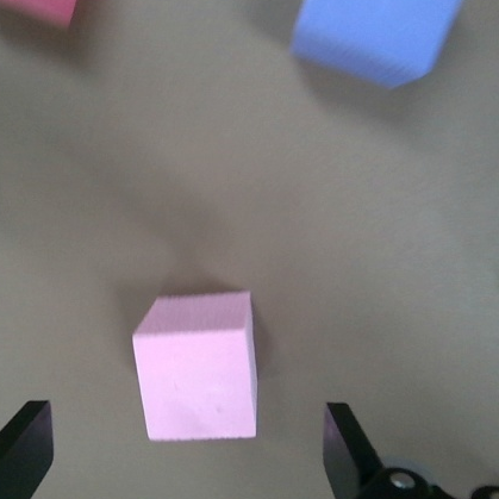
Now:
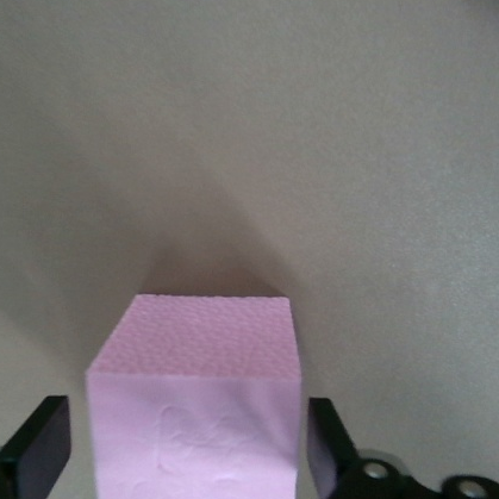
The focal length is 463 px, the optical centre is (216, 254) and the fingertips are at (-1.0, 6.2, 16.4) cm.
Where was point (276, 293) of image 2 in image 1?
[242, 289]
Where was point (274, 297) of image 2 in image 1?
[241, 291]
